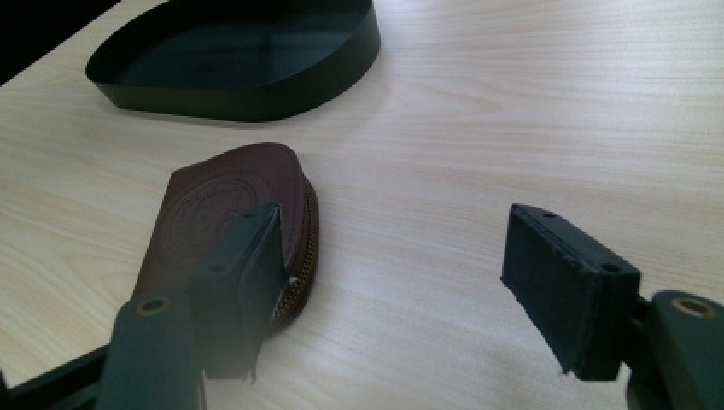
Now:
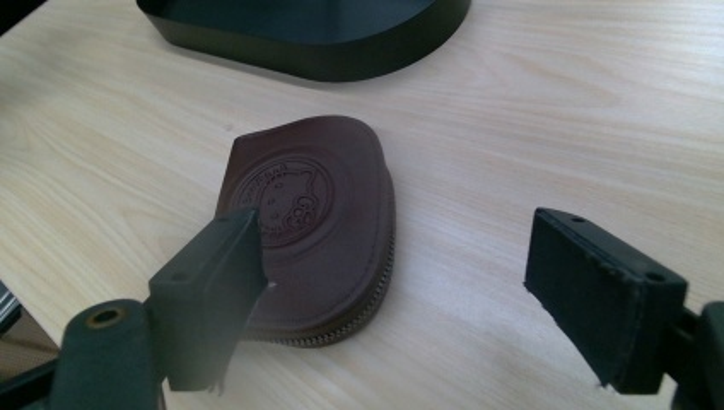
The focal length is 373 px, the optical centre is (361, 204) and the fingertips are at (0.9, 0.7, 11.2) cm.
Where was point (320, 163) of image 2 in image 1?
[245, 181]
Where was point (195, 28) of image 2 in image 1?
[142, 89]
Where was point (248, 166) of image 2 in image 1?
[182, 193]
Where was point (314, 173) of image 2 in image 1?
[240, 190]
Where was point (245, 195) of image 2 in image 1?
[177, 217]
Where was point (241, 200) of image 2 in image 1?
[174, 222]
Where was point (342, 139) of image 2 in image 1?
[265, 159]
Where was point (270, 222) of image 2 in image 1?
[200, 235]
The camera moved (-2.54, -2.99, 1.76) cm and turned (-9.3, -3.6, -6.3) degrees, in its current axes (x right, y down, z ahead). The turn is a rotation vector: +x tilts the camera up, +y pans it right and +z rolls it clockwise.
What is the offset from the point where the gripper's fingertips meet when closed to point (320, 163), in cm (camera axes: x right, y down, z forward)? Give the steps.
Match in image 1: (245, 181)
Lens distortion: small
Corrected for the turn = (245, 181) rotated by (9.3, 3.6, 6.3) degrees = (274, 109)
Shift in y = 109 - 163 = -54 px
Pixels from centre = 109 - 204 = -95 px
Depth = (focal length · move down - pixels from centre · move ahead) / shift = (373 · (-2.99) - (-95) · 1.76) / (-54) = (-1115.27 - (-167.2)) / (-54) = -948.07 / (-54) = 17.6 cm
Right of the camera = (x - centre x) · depth / focal length = (320 - 361) · 17.6 / 373 = -1.9 cm
Down from the camera = (y - centre y) · depth / focal length = (163 - 204) · 17.6 / 373 = -1.9 cm
From the fingertips = (right, down, depth) - fingertips = (-1.9, -1.9, 17.6) - (0.9, 0.7, 11.2) = (-2.8, -2.6, 6.4) cm
Between the fingers? no
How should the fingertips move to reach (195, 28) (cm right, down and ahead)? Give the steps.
Match in image 1: (142, 89)
Lens distortion: small
Corrected for the turn = (142, 89) rotated by (9.3, 3.6, 6.3) degrees = (176, 0)
Shift in y = 0 - 28 = -28 px
Pixels from centre = 0 - 204 = -204 px
Depth = (focal length · move down - pixels from centre · move ahead) / shift = (373 · (-2.99) - (-204) · 1.76) / (-28) = (-1115.27 - (-359.04)) / (-28) = -756.23 / (-28) = 27.0 cm
Right of the camera ≈ -12.1 cm
Down from the camera ≈ -12.9 cm
From the fingertips = (right, down, depth) - fingertips = (-12.1, -12.9, 27.0) - (0.9, 0.7, 11.2) = (-13.0, -13.6, 15.8) cm
Between the fingers? no
